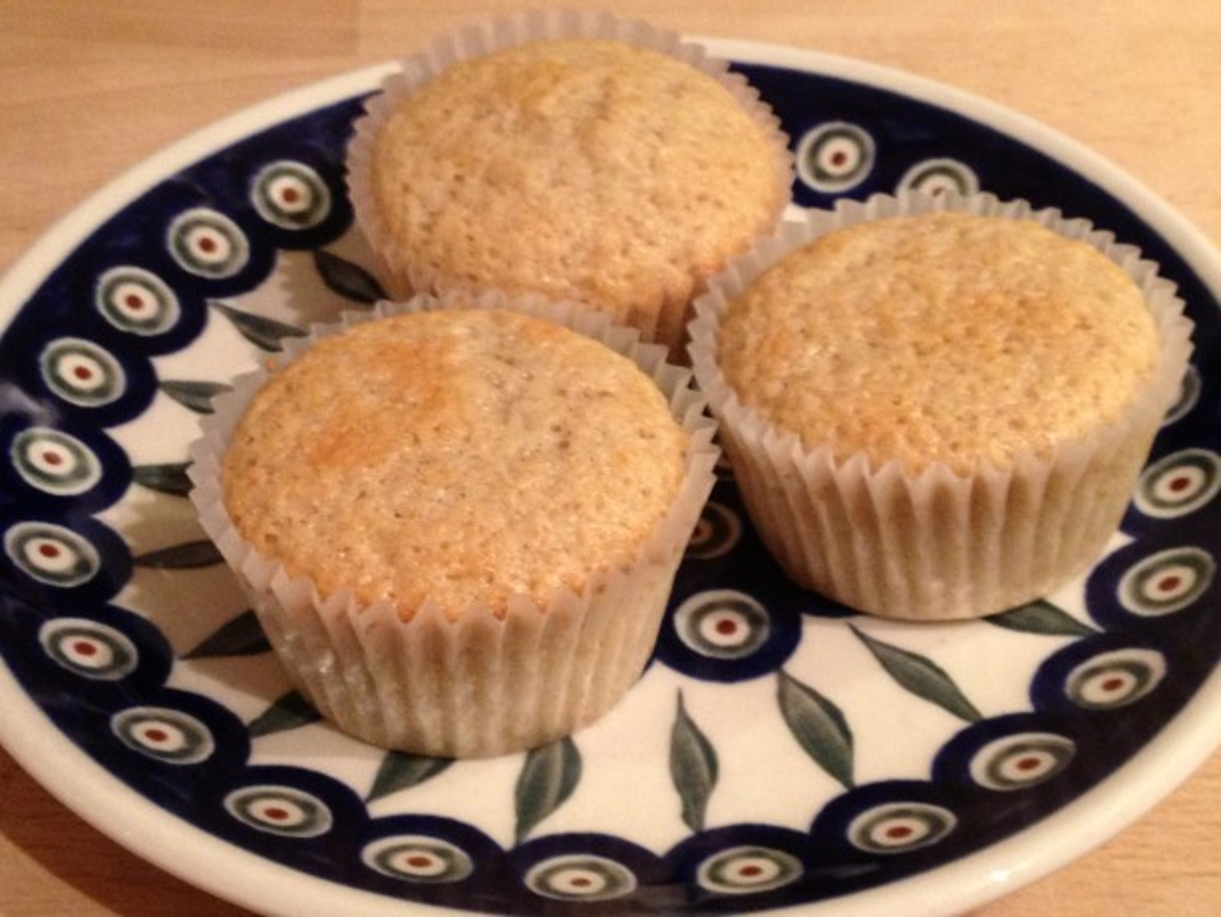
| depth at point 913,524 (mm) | 330 |
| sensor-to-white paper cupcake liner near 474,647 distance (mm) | 308 |
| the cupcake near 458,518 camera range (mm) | 310 |
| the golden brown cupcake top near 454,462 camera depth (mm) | 316 |
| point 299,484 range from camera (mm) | 316 |
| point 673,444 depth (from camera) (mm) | 329 |
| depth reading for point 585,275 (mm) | 360 |
